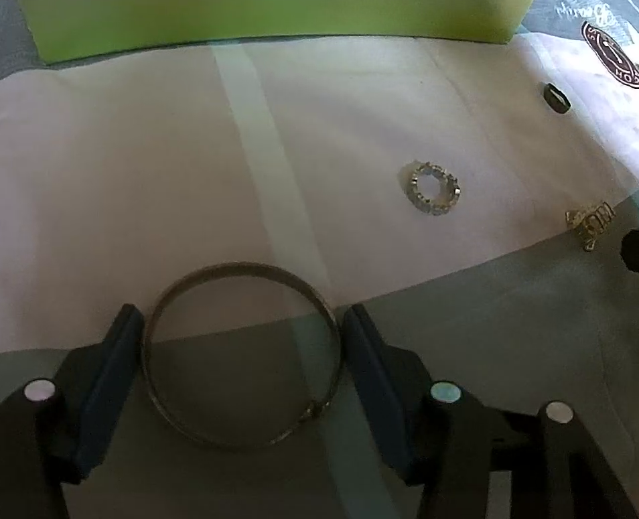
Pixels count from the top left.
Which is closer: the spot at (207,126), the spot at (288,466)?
spot at (288,466)

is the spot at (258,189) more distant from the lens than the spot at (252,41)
no

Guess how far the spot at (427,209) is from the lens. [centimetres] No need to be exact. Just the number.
16

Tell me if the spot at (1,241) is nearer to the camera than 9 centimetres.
no

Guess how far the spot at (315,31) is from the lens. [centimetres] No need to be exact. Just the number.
18

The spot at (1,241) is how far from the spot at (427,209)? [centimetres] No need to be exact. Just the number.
16

